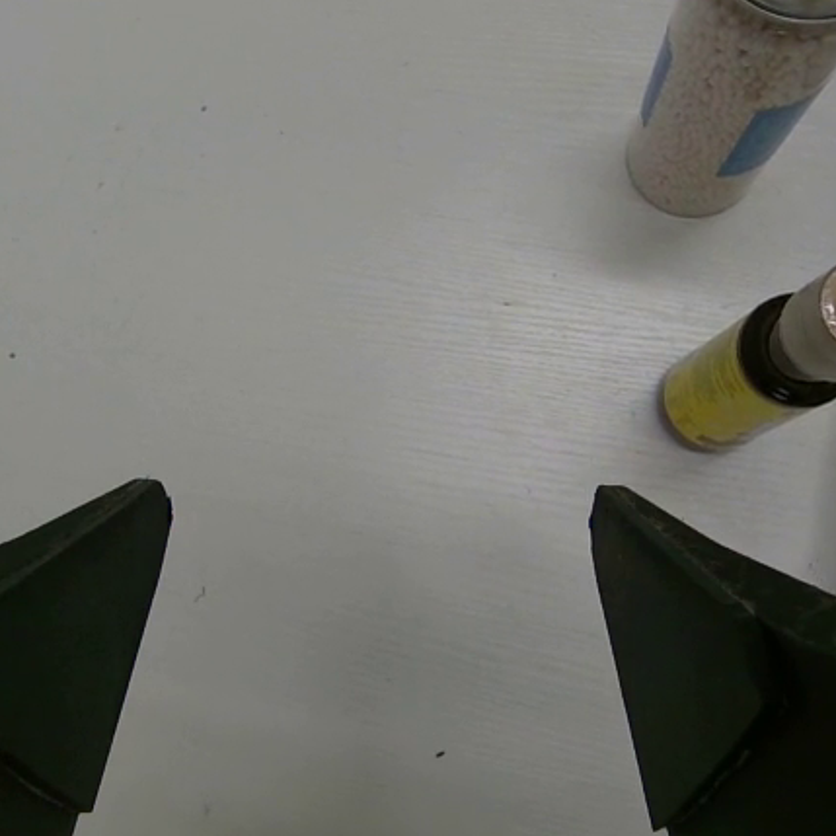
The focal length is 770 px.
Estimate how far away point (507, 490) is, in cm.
33.8
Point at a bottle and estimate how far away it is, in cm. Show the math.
Location: (788, 359)
Edge pixels: (770, 301), (824, 405)
Size in the image = √((824 - 770)² + (405 - 301)²) = 117 px
Real size ≈ 3.5 cm
Distance from the camera = focal length · real size / size in the image = 770 · 3.5 / 117 = 23.0 cm
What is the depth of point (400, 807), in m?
0.324
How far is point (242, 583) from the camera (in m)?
0.346
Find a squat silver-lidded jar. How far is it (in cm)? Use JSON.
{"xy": [770, 16], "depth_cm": 21.8}
